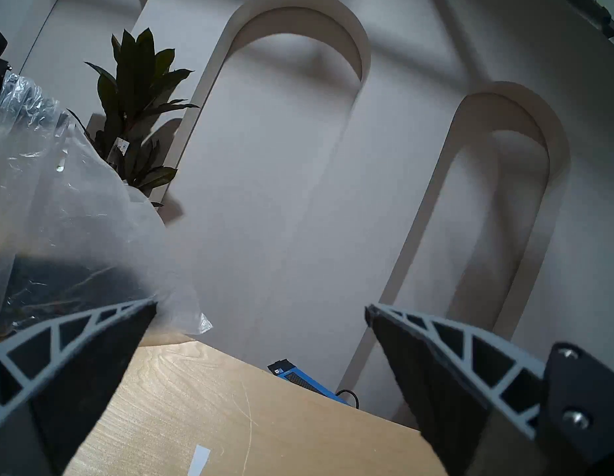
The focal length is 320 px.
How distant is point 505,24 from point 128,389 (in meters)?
2.347

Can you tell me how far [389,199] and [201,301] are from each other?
1166mm

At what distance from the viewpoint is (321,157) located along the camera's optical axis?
1.789m

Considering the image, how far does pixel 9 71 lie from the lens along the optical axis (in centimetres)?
25.3

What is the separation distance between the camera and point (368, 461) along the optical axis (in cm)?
41.5

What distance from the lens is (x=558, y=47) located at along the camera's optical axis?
66.51 inches

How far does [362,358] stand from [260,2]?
208.5cm

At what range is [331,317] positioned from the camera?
1.669 m

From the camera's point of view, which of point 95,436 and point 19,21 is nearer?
point 95,436

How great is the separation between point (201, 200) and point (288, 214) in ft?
1.636

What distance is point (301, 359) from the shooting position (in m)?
1.680

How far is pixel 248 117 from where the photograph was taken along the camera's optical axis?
1.744 metres

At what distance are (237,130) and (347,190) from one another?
2.313ft

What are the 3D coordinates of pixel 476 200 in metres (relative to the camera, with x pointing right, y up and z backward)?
(0.983, 0.209, -1.882)

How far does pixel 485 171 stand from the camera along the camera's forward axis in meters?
1.878

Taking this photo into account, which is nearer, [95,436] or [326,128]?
[95,436]

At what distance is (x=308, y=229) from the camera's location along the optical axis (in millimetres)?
1627

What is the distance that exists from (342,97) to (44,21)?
199.4cm

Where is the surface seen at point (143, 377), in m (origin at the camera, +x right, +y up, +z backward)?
(-0.197, -0.175, -0.368)

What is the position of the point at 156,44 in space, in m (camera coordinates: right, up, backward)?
(-0.778, 1.027, -1.491)

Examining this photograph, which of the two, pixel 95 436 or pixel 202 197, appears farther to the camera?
pixel 202 197
